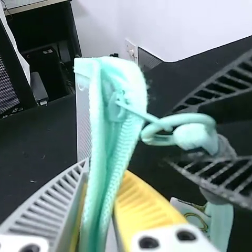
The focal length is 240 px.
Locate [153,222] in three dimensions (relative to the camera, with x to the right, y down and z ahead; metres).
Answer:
(0.009, 0.033, 0.083)

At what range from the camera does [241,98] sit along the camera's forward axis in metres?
0.09

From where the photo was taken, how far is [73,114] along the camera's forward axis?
0.41m

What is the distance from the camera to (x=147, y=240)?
0.237ft

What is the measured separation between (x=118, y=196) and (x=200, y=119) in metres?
0.04

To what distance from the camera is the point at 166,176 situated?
31.0 cm

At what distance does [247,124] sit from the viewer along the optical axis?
1.213 feet

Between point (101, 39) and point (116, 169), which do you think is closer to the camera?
point (116, 169)

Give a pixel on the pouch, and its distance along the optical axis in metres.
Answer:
(104, 131), 0.094 metres

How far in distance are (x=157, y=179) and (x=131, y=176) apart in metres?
0.21

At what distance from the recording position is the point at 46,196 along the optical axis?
0.09 meters

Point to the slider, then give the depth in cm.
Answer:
(117,100), 9.6 cm

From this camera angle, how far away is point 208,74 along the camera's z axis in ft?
1.51

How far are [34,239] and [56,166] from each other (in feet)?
0.91

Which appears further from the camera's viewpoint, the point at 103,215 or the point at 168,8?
the point at 168,8

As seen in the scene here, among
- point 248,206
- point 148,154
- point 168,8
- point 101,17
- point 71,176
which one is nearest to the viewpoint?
point 248,206

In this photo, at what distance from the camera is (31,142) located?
36.5 centimetres

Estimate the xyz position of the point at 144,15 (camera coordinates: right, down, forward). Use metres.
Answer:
(0.107, -0.641, 1.394)

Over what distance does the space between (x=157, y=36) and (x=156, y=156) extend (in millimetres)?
1179
